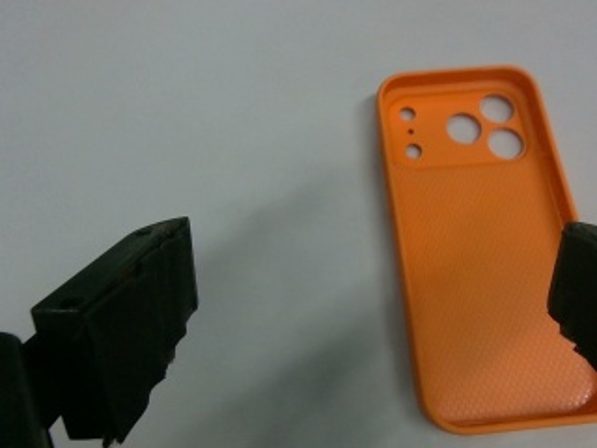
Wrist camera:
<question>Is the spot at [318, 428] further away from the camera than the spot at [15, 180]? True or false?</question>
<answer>false</answer>
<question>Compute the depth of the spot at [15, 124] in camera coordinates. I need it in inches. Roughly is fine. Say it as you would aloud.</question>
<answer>eight inches</answer>
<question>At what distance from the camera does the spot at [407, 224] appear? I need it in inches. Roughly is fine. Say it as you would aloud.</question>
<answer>seven inches</answer>
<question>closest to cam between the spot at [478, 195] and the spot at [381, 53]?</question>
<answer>the spot at [478, 195]</answer>
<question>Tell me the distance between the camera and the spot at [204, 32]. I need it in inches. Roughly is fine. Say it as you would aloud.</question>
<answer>nine inches</answer>
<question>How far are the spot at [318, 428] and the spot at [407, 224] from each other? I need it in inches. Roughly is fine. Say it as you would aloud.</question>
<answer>three inches</answer>
